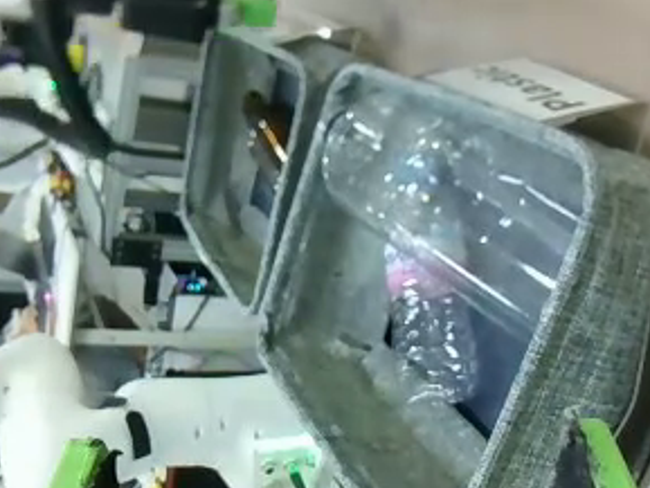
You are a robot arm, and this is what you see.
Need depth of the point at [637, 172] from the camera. 0.349 m
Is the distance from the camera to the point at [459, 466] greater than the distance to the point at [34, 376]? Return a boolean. false
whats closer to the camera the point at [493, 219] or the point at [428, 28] the point at [493, 219]
